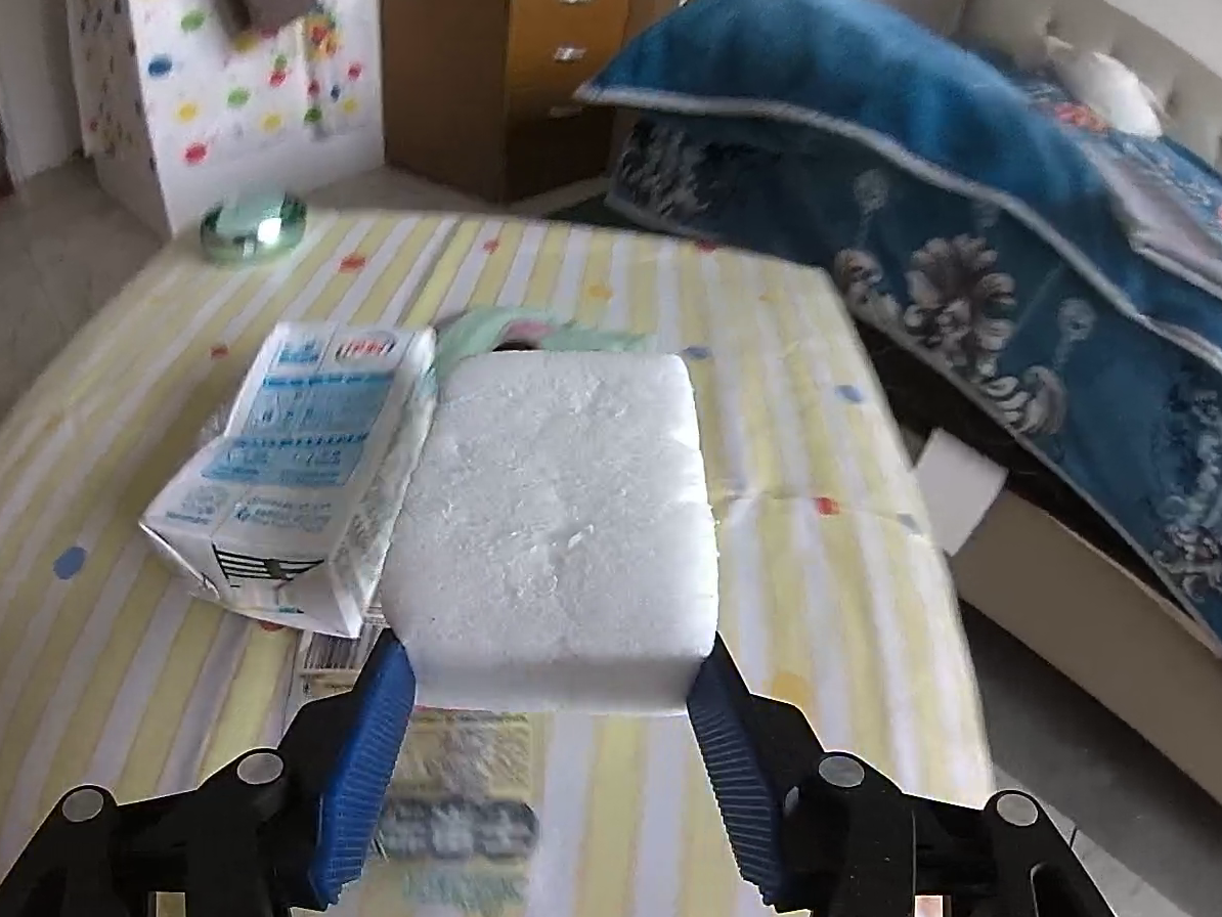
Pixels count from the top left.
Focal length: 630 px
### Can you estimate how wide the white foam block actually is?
It's about 2.5 inches across.

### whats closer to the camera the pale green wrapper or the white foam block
Should be the white foam block.

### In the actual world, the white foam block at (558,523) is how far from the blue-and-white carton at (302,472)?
3.4 inches

